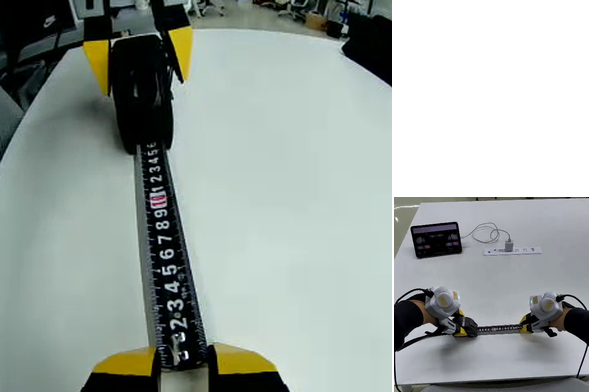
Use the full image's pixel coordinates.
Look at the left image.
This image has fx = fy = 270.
<question>What's the distance from my viewpoint to the blade located at 166,253 (cm)? No need to be exact.</question>
<answer>Looks like 15 centimeters.</answer>
<question>Work out which of point 114,48 and point 343,380 is closer to the camera.</question>
<answer>Looks like point 343,380.</answer>
<question>Which sits in front relative to the camera, point 90,317 or point 372,181?</question>
<answer>Should be point 90,317.</answer>
<question>distance from camera to point 301,59 (cm)? No need to be exact.</question>
<answer>Point 301,59 sits about 40 centimeters away.</answer>
